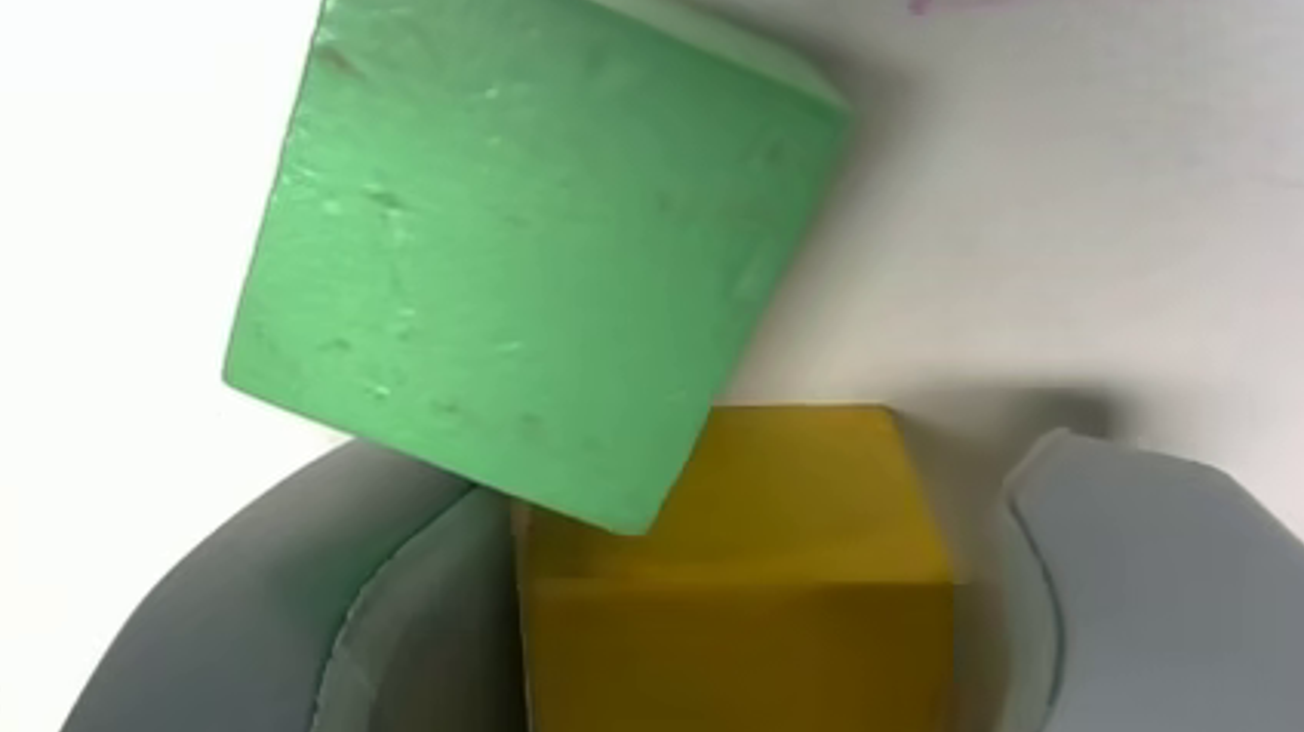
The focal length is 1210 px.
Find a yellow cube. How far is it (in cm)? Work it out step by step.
Pixel: (739, 665)
Edges: (526, 664), (953, 635)
Span in the image = sqrt((953 - 526)^2 + (664 - 635)^2) = 428 px
Physical span: about 3.9 cm
Distance from the camera = focal length * physical span / span in the image = 1210 * 3.9 / 428 = 11.0 cm
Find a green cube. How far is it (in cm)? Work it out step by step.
Pixel: (555, 179)
Edges: (291, 126), (761, 309)
Span in the image = sqrt((761 - 291)^2 + (309 - 126)^2) = 504 px
Physical span: about 4.0 cm
Distance from the camera = focal length * physical span / span in the image = 1210 * 4.0 / 504 = 9.6 cm
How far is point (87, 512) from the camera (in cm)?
15.8
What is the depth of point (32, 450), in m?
0.15
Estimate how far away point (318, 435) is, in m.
0.15
